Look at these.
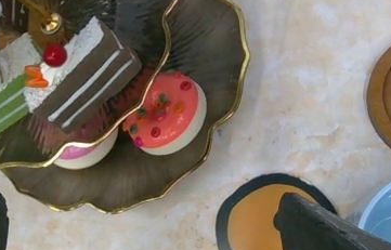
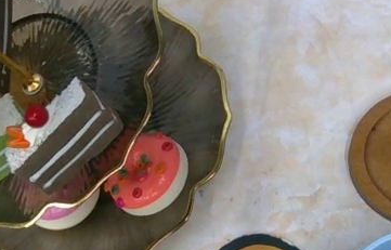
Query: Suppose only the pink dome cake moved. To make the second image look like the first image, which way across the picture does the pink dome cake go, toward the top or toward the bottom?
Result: toward the top
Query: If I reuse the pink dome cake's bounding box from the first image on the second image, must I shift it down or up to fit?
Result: down
